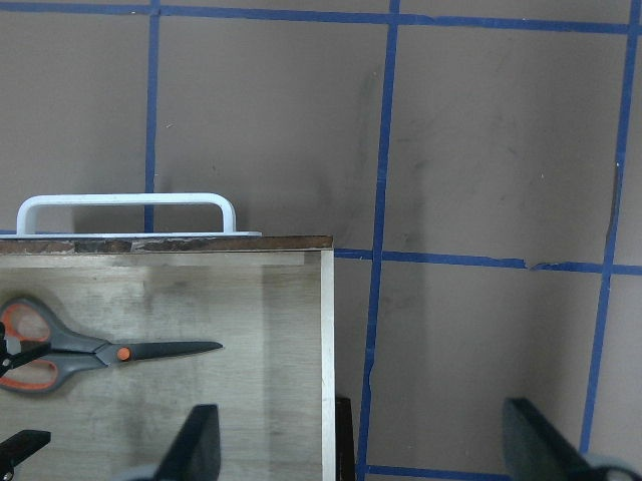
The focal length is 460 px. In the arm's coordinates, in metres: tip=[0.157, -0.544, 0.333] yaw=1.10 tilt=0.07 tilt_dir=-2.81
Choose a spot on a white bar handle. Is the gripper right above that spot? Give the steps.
White bar handle: at (27, 214)
Spot straight below the gripper: (351, 280)
Gap right in the image ≈ -0.254 m
Gap up in the image ≈ 0.074 m
Image right, in the arm's axes = (cos(yaw), sin(yaw)) = (cos(1.10), sin(1.10)) = (0.454, 0.891)
Image up, in the arm's axes = (-sin(yaw), cos(yaw)) = (-0.891, 0.454)
Move = gap right × image right + gap up × image up = -0.254 × (0.454, 0.891) + 0.074 × (-0.891, 0.454) = (-0.181, -0.193) m
Target = tip + move = (0.157, -0.544) + (-0.181, -0.193) = (-0.024, -0.737) m
Distance to move = √((-0.181)² + (-0.193)²) = 0.265 m
Lined up (within 0.02 m)? 0.265 ≥ 0.02, so no
